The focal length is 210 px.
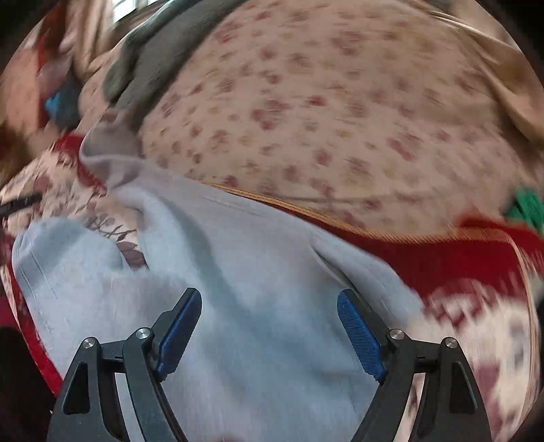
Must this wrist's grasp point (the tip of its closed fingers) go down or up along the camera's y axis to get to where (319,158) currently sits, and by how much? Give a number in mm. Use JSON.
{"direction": "up", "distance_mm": 166}

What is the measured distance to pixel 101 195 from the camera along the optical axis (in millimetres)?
402

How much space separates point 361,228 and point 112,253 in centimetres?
39.9

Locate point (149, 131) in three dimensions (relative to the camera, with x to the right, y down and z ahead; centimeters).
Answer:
(-29.7, -25.4, 40.8)

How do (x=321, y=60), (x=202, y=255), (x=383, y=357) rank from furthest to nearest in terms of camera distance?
1. (x=321, y=60)
2. (x=202, y=255)
3. (x=383, y=357)

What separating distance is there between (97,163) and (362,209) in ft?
1.89

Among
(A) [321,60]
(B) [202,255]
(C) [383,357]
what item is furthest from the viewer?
(A) [321,60]

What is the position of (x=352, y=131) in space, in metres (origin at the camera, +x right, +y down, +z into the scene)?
(0.144, -0.180, 0.312)

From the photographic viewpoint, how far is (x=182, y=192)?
310 millimetres

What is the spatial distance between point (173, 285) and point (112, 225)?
24.5 cm

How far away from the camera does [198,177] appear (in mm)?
400

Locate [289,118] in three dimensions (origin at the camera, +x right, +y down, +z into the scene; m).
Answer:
(0.035, -0.205, 0.329)

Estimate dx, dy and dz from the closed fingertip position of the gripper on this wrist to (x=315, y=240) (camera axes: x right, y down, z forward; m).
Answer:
(0.049, -0.029, 0.098)

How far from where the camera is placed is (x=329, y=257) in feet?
0.70

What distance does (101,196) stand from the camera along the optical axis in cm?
40.0

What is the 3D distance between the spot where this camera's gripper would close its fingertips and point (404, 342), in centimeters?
8.5

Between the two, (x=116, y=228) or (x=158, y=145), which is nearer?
(x=116, y=228)

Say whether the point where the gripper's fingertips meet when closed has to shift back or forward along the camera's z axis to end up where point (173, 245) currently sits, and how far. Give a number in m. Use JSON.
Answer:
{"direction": "forward", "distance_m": 0.094}

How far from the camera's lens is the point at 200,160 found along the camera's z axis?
388 mm

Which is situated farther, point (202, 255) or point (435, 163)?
point (435, 163)

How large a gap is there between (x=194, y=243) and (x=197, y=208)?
3.13 inches

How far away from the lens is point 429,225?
11.68 inches

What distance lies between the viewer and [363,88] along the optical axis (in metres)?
0.28

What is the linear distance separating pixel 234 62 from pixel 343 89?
223 mm

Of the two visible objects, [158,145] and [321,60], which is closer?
[321,60]

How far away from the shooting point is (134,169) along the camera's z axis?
0.38 meters

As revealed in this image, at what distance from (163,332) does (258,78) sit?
417 mm
